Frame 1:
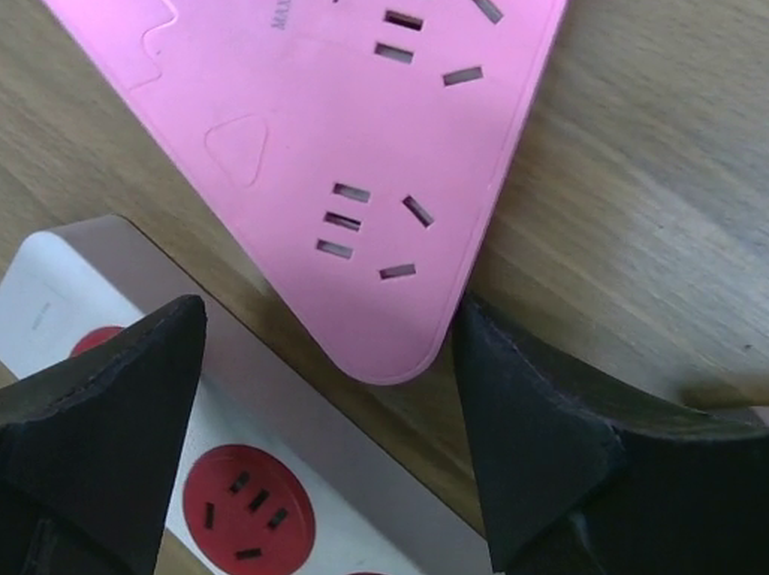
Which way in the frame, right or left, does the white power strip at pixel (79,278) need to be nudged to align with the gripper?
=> Right.
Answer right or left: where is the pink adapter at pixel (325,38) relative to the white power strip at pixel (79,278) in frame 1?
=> Right.
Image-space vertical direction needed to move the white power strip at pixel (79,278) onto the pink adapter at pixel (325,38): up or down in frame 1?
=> Up.
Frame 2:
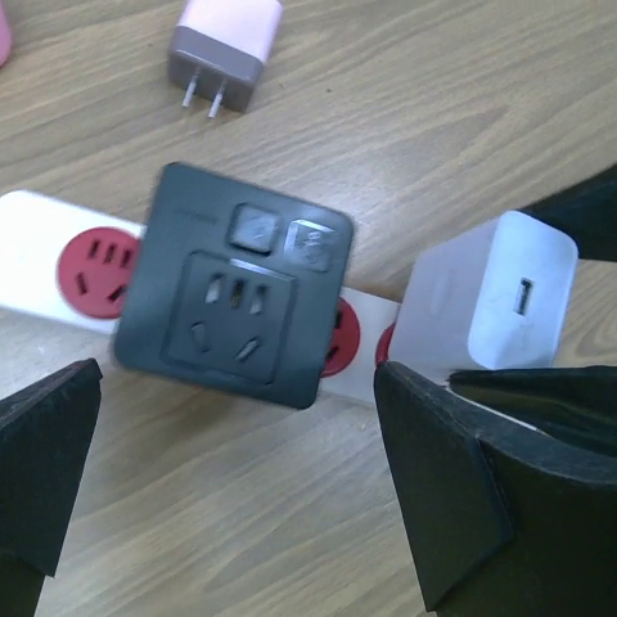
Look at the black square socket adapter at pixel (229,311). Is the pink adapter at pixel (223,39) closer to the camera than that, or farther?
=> Farther.
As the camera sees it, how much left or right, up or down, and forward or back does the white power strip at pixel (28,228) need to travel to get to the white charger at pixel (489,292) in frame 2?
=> Right by 16.5 cm, down by 2.7 cm, back by 3.7 cm.
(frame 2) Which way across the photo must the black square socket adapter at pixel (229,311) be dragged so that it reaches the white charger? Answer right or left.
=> Right.
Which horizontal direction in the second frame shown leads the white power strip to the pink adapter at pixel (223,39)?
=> Right.
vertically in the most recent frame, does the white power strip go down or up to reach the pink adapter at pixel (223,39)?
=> Up.
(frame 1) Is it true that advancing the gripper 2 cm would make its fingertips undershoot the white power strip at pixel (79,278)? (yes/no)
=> No.
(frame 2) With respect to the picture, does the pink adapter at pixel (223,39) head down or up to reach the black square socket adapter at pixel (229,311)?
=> Down.
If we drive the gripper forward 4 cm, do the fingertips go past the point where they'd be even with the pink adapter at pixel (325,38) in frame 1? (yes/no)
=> Yes.
